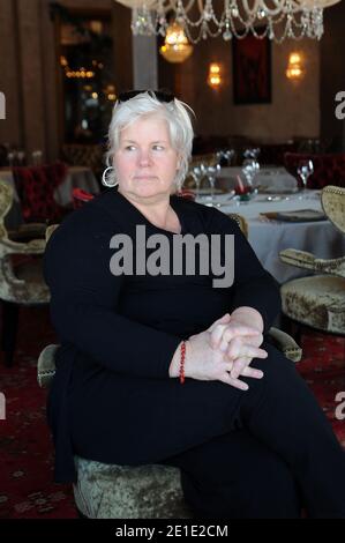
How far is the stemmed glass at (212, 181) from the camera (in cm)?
486.1
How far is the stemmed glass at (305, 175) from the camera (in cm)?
473.4
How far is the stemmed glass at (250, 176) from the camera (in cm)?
480.5
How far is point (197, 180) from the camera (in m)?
4.883
